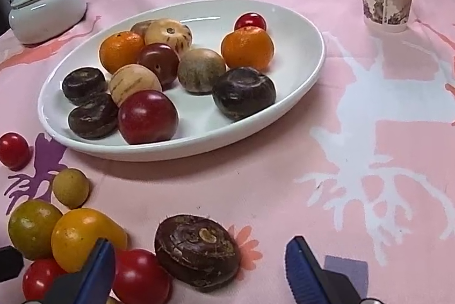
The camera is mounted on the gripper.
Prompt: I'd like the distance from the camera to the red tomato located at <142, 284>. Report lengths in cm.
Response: ~14.6 centimetres

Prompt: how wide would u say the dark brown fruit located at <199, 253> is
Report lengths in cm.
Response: ~4.3 centimetres

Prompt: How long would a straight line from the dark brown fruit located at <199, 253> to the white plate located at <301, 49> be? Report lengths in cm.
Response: ~20.8 centimetres

